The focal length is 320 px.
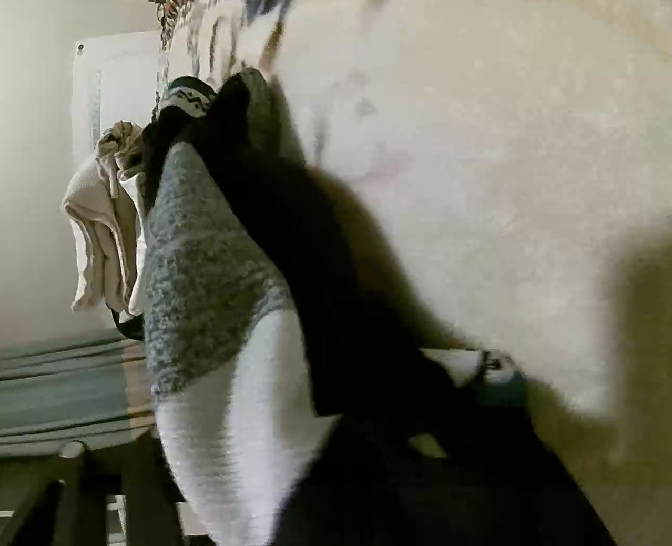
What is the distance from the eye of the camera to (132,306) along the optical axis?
465 mm

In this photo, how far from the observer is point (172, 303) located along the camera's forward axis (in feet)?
0.21

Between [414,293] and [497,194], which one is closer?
[497,194]

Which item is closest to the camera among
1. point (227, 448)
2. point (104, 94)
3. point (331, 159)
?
point (227, 448)

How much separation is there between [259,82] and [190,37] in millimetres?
282

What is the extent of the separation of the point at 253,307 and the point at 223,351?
12mm

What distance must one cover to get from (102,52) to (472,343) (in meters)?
1.80

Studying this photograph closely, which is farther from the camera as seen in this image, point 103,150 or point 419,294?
point 103,150

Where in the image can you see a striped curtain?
(33, 401)

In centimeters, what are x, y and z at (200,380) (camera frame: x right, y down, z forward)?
(-2.9, 2.3, 6.2)

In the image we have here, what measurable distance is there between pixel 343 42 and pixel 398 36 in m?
0.03

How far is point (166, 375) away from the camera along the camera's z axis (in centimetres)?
6.0

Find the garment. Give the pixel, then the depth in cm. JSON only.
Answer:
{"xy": [212, 264], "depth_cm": 7.2}

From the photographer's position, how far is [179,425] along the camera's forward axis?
2.22 inches

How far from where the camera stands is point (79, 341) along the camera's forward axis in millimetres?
1701

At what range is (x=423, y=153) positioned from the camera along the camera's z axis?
8.0cm

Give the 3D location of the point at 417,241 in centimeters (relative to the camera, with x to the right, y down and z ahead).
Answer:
(2.3, -0.9, 8.8)

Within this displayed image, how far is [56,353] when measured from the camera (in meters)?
1.54

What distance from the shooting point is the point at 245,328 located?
0.231ft
